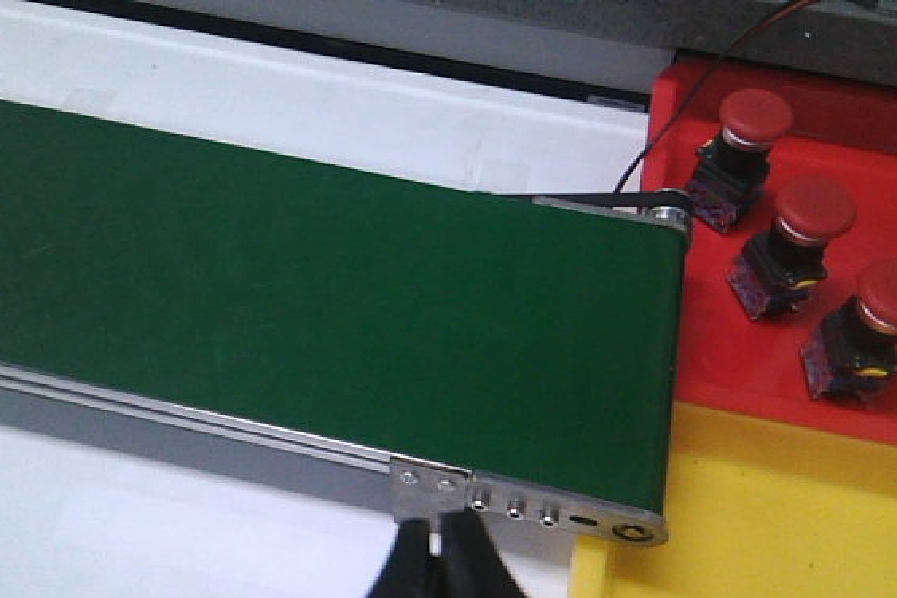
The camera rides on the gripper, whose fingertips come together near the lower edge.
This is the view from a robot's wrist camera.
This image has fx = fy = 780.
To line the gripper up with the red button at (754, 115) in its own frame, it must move 4.7 centimeters up.
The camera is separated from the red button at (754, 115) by 41.5 centimeters.
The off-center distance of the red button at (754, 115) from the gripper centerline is 16.3 centimeters right.
